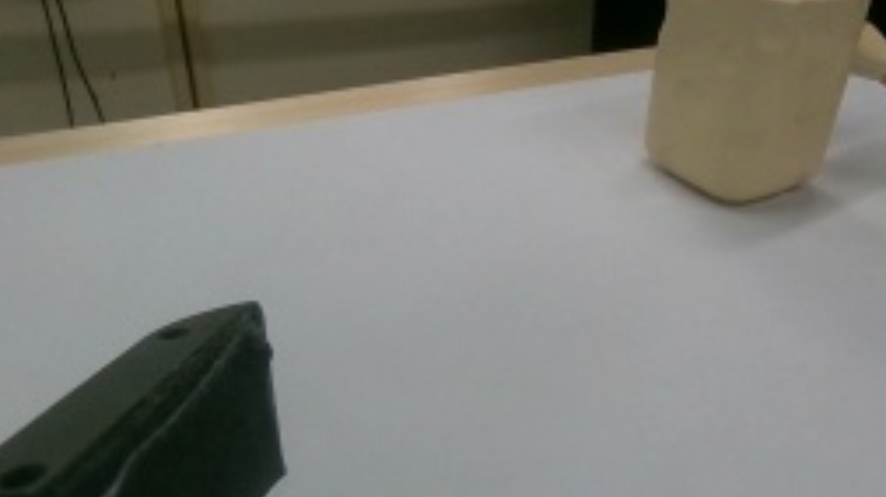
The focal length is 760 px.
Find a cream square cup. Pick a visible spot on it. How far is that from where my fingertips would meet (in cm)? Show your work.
Where the fingertips would meet: at (622, 331), depth: about 11.4 cm
Cream square cup: at (754, 50), depth: about 35.7 cm
Ahead = object depth - fingertip depth = 35.7 - 11.4 = 24.3 cm
Right of the fingertips: about 8.3 cm
Down from the fingertips: about -11.6 cm
Total distance = sqrt(ahead^2 + right^2 + down^2) = sqrt(24.3^2 + 8.3^2 + (-11.6)^2) = 28.2 cm
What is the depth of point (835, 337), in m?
0.310
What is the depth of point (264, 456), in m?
0.089
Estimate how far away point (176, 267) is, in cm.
31.1
